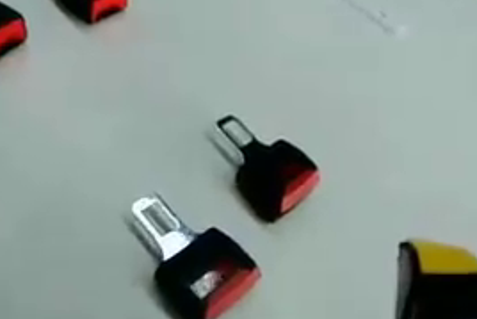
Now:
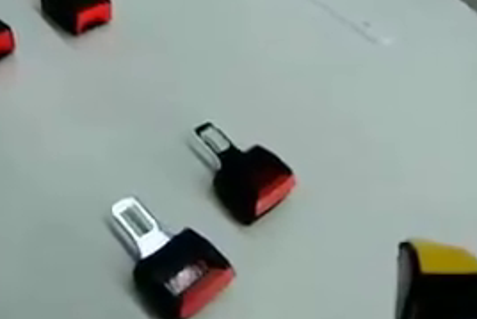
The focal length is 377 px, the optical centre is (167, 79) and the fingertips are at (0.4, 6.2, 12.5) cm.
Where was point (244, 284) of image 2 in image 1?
[269, 284]
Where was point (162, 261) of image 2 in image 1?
[186, 262]
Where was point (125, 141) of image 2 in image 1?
[143, 135]
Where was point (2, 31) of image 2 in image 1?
[14, 19]
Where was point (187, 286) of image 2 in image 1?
[213, 288]
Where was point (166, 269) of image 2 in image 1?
[190, 271]
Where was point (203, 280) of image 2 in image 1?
[229, 282]
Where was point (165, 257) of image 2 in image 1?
[189, 258]
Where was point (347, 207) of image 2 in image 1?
[369, 203]
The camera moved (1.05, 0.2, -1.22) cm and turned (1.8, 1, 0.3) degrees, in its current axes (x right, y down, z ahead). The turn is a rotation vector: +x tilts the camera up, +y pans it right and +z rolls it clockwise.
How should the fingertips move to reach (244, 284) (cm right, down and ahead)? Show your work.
In image 1: (269, 284)
Lens distortion: too large to triangulate
Depth ≈ 22.5 cm
Right of the camera ≈ 5.2 cm
Down from the camera ≈ 13.9 cm
Offset = (right, down, depth) - fingertips = (5.2, 13.9, 22.5) - (0.4, 6.2, 12.5) = (4.8, 7.7, 10.0) cm
Between the fingers? no
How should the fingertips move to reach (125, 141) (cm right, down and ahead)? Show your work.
In image 1: (143, 135)
Lens distortion: small
With the camera's turn undone = (143, 135) rotated by (-1.8, -1, -0.3) degrees = (137, 147)
Parallax in x = 137 - 125 = 12 px
Pixels from centre = 137 - 167 = -30 px
Depth = (focal length · move right - pixels from centre · move ahead) / parallax = (377 · 1.05 - (-30) · (-1.22)) / 12 = (395.85 - 36.6) / 12 = 359.25 / 12 = 29.9 cm
Right of the camera = (x - centre x) · depth / focal length = (125 - 167) · 29.9 / 377 = -3.3 cm
Down from the camera = (y - centre y) · depth / focal length = (141 - 79) · 29.9 / 377 = 4.9 cm
Offset = (right, down, depth) - fingertips = (-3.3, 4.9, 29.9) - (0.4, 6.2, 12.5) = (-3.7, -1.3, 17.4) cm
Between the fingers? no
